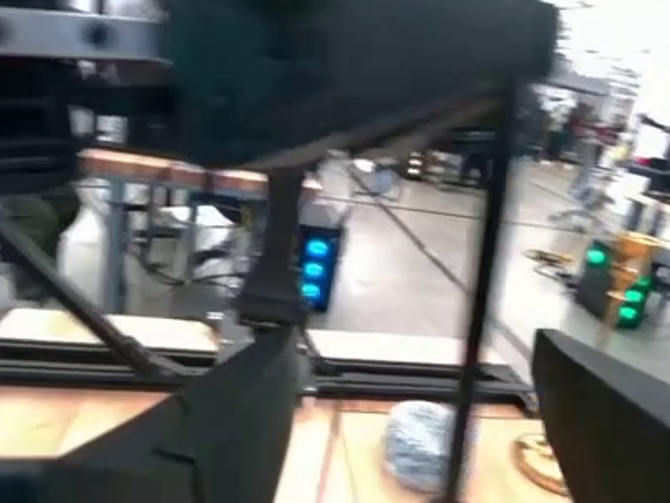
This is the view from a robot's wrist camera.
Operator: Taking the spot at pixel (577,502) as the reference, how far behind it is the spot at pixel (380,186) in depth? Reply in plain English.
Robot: Measured from the camera, the spot at pixel (380,186) sits behind the spot at pixel (577,502) by 571 cm.
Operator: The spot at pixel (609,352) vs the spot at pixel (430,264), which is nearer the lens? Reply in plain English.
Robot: Comparing the spot at pixel (609,352) with the spot at pixel (430,264), the nearer to the camera is the spot at pixel (609,352).
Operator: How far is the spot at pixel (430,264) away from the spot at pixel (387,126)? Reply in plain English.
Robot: The actual distance between the spot at pixel (430,264) and the spot at pixel (387,126) is close to 393 cm.
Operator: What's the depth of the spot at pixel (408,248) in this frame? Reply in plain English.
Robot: The spot at pixel (408,248) is at a depth of 427 cm.
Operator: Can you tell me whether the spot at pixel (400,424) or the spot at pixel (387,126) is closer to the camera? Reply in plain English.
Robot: Of the two, the spot at pixel (400,424) and the spot at pixel (387,126), the one nearest the camera is the spot at pixel (387,126).
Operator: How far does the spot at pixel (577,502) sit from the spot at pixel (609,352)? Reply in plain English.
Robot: The spot at pixel (577,502) lies at a distance from the spot at pixel (609,352) of about 335 cm.
